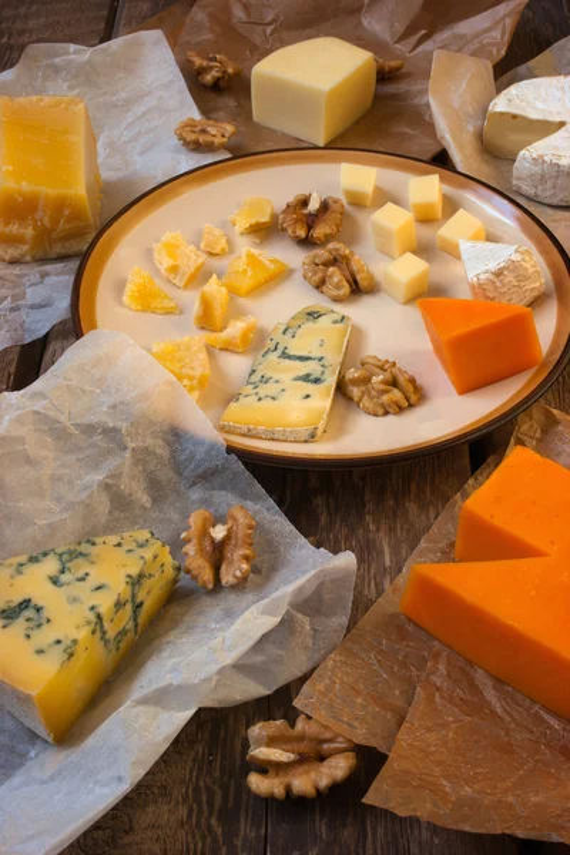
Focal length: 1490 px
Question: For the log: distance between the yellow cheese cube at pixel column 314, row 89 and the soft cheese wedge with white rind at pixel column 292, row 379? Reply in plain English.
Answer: About 238 millimetres, straight-line.

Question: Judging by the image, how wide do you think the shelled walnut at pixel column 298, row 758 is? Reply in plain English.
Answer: About 37 millimetres across.

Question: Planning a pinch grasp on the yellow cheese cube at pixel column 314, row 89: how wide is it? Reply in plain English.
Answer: Around 70 millimetres across.

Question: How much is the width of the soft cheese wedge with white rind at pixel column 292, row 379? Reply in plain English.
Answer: I'd say 37 millimetres.

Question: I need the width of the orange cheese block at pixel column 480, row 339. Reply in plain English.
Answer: My estimate is 52 millimetres.

